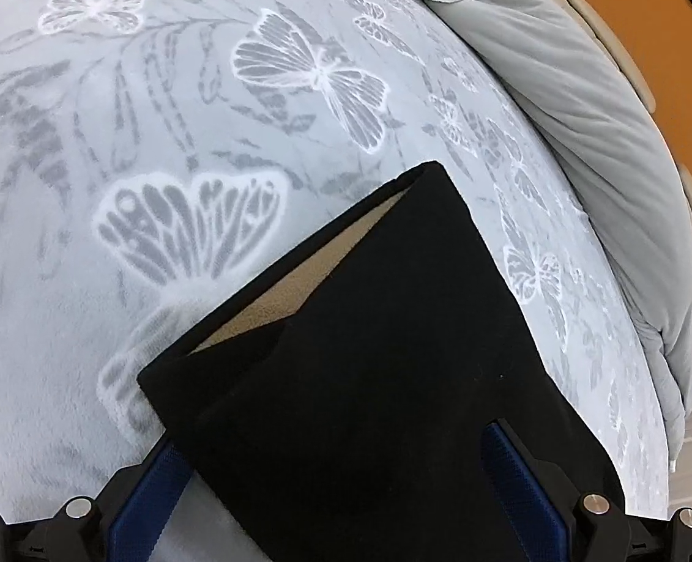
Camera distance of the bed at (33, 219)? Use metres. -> 0.086 m
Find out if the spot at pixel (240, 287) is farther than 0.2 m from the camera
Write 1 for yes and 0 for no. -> 0
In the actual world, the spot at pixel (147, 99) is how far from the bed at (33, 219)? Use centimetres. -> 7.0 cm
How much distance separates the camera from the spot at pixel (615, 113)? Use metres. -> 0.535 m
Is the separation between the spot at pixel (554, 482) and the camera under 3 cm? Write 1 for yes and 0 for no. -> 0
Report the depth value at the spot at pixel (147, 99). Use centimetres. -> 12.7 cm
